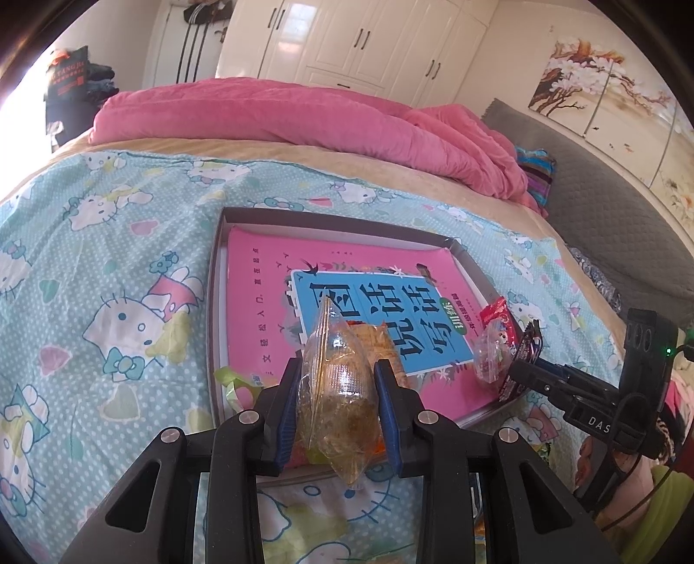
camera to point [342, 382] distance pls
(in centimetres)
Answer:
11.0 centimetres.
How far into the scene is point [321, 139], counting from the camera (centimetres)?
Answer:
51.9 centimetres.
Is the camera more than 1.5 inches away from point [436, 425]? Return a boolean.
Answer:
True
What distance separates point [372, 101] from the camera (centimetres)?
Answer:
102.5 centimetres.
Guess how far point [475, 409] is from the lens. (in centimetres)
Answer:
20.2 centimetres.
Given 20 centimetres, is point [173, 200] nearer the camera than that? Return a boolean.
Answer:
False
